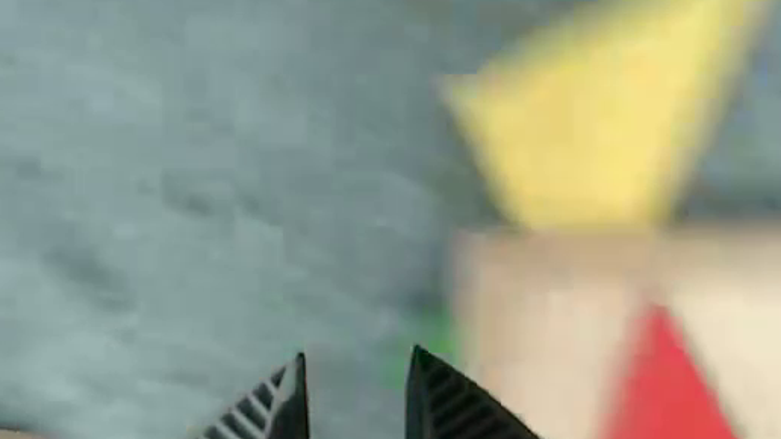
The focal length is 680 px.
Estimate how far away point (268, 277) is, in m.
0.168
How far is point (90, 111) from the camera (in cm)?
15.2
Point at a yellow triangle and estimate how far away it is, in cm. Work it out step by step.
Location: (607, 109)
Endpoints: (487, 187), (757, 37)
Span in the image = sqrt((757 - 487)^2 + (187 - 37)^2) = 309 px
True span: about 7.0 cm
Depth = focal length * true span / span in the image = 680 * 7.0 / 309 = 15.4 cm
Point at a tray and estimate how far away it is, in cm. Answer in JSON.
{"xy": [547, 308], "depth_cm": 17.5}
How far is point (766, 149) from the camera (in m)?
0.168
